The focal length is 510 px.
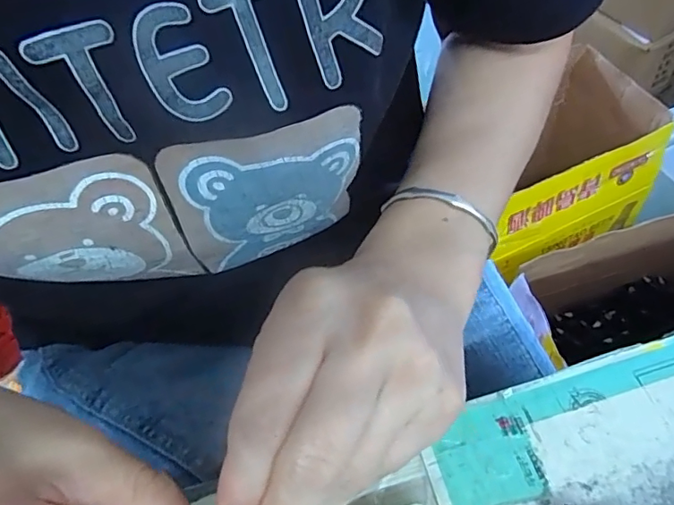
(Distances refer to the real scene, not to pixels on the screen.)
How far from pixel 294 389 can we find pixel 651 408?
0.555 feet

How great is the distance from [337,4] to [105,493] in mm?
165

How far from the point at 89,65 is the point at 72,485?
12.2cm

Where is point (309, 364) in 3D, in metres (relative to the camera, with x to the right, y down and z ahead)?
(-0.007, 0.030, 0.134)

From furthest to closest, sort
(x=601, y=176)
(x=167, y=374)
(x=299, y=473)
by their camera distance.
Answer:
(x=601, y=176)
(x=167, y=374)
(x=299, y=473)

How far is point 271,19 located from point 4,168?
102 mm

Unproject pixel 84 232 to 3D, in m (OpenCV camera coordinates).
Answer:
(-0.096, -0.007, 0.203)

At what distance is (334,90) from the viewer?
0.189 meters

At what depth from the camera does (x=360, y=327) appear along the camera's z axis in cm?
13.3

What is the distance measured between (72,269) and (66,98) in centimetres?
7.7

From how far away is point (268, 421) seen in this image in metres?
0.132

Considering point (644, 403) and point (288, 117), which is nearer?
point (288, 117)

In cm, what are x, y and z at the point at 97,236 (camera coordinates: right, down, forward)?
(-9.3, -0.6, 20.6)

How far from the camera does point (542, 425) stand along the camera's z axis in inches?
8.29

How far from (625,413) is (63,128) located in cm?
24.5

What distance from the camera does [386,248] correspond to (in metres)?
0.187

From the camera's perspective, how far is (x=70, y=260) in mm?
211

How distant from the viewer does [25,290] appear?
0.312m

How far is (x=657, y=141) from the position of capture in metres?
0.696

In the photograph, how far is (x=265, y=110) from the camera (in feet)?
0.608

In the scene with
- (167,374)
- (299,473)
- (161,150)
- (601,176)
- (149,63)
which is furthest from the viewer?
(601,176)

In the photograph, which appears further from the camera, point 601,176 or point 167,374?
point 601,176

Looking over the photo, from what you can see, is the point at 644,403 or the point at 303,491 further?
the point at 644,403
